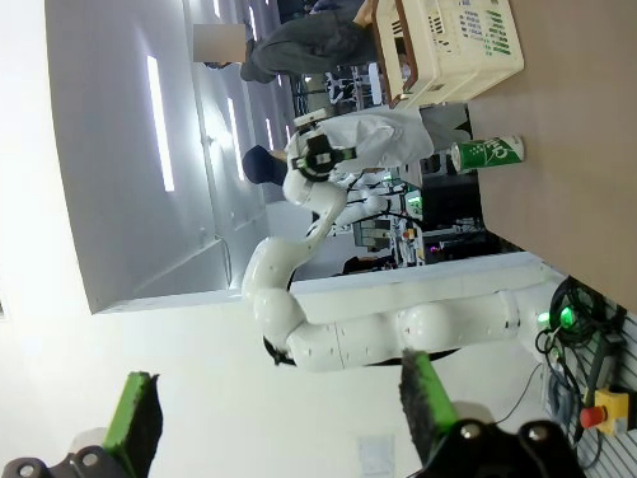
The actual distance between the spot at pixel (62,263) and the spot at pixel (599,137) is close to 2.18 m.
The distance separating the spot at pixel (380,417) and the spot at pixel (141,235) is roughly 1.75 m.
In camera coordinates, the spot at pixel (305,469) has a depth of 2.07 m.
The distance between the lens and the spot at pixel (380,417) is 2.03 m.
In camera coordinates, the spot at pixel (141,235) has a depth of 2.66 m.
